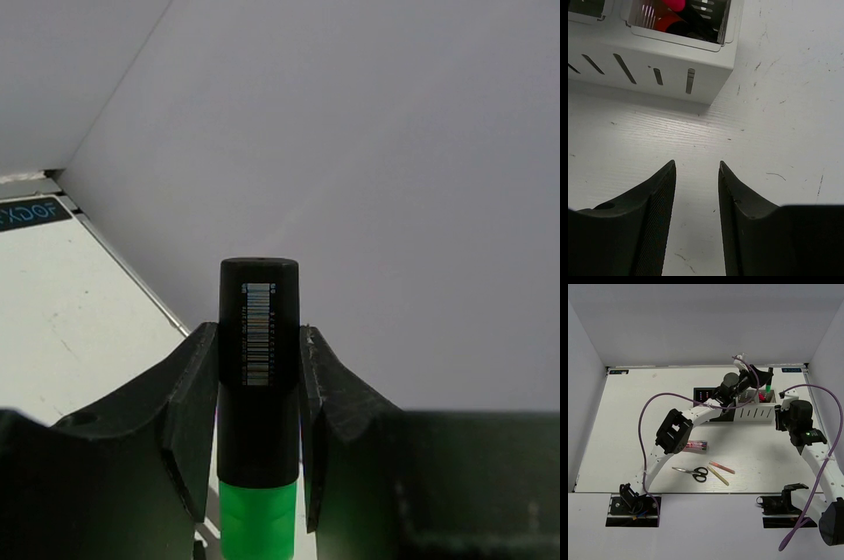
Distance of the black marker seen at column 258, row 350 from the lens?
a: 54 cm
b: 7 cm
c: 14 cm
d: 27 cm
c
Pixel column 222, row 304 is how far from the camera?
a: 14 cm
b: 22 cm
a
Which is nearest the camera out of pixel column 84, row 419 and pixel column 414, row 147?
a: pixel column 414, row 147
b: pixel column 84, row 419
b
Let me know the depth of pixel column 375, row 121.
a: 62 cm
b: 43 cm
b
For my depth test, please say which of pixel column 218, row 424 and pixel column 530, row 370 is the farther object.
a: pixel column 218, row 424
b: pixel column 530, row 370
b
